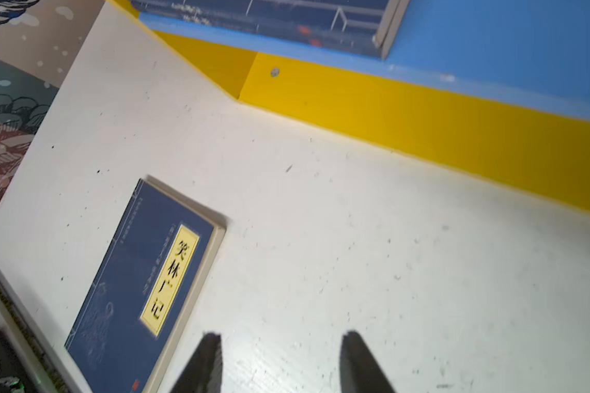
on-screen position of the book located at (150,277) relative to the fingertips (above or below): Above.
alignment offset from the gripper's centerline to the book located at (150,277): 0.13 m left, 0.17 m down.
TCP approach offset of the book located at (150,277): 0.20 m.
